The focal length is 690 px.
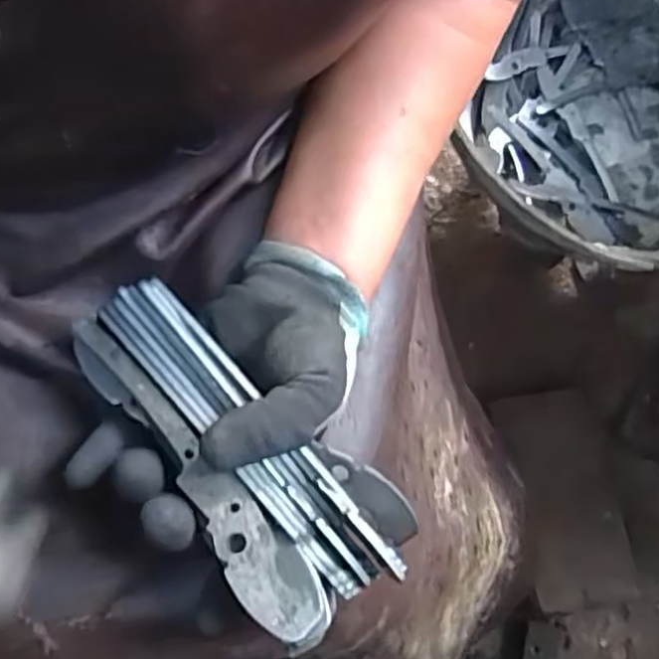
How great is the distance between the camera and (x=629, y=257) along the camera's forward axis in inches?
20.26

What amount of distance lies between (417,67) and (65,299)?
0.223 metres

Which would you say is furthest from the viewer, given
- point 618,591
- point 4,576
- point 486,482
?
point 618,591

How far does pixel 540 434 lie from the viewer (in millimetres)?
791

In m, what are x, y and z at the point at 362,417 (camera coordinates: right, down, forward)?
(0.017, 0.047, 0.364)

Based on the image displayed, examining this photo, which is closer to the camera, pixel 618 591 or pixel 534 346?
pixel 618 591

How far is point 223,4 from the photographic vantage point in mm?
223

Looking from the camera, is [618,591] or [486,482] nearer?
[486,482]

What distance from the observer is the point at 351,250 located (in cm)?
34.2

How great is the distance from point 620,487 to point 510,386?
0.167m

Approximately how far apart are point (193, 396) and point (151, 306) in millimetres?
45

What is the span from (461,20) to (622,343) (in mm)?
616

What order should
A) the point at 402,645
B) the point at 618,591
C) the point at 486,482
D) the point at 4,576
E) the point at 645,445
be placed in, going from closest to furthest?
1. the point at 4,576
2. the point at 402,645
3. the point at 486,482
4. the point at 618,591
5. the point at 645,445

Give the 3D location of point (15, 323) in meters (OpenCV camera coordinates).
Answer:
(-0.158, -0.003, 0.347)

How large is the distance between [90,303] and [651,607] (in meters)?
0.740

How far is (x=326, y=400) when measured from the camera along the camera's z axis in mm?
297

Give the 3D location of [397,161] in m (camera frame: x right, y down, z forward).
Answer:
(0.034, -0.084, 0.345)

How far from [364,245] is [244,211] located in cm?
7.5

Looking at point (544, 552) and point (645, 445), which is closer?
point (544, 552)

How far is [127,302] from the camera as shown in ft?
1.032

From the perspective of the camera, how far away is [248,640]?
0.347m

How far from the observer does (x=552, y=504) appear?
29.61 inches

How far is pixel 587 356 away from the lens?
85.5cm
